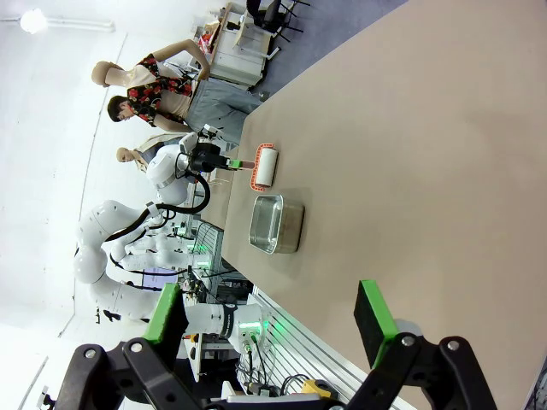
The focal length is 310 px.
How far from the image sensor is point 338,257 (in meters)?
0.508

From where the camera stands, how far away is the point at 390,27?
0.456m

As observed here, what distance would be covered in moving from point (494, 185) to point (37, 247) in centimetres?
544.8

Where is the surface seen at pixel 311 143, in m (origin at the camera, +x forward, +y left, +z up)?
(0.670, -0.081, 0.148)

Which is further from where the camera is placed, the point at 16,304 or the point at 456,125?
the point at 16,304

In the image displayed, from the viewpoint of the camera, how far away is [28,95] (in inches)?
134.87

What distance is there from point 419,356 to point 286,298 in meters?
0.579

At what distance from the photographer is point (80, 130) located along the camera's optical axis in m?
3.913

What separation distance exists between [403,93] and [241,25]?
12.141 ft

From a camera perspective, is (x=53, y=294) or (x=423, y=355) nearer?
(x=423, y=355)

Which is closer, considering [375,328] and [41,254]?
[375,328]

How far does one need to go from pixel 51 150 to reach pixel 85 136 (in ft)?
1.964

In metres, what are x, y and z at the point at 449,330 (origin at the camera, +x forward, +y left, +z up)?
(0.283, -0.191, -0.131)

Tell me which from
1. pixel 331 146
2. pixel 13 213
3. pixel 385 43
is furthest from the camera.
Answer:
pixel 13 213

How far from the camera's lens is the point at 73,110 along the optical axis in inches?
149.53

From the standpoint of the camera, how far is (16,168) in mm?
3558

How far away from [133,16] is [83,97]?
142.5 centimetres

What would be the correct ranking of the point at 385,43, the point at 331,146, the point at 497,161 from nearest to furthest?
1. the point at 497,161
2. the point at 385,43
3. the point at 331,146

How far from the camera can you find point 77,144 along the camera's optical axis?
12.897ft

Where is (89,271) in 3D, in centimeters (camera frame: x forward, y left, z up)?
(80.3, 55.6, -18.1)

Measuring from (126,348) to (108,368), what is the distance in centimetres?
1.1

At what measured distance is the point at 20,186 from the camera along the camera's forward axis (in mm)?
3630

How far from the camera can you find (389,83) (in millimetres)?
448
